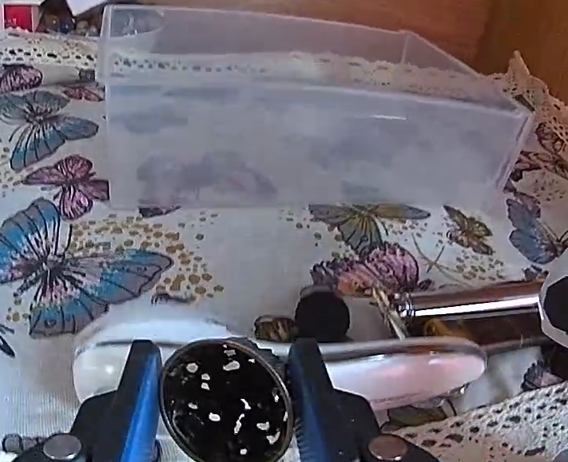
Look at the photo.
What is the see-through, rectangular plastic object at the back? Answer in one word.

Box

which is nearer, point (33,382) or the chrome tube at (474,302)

point (33,382)

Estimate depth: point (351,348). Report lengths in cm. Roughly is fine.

16cm

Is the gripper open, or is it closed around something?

The gripper is closed around a round black object with white flecks.

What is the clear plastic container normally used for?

Storing small items

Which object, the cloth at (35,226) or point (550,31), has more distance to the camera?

point (550,31)

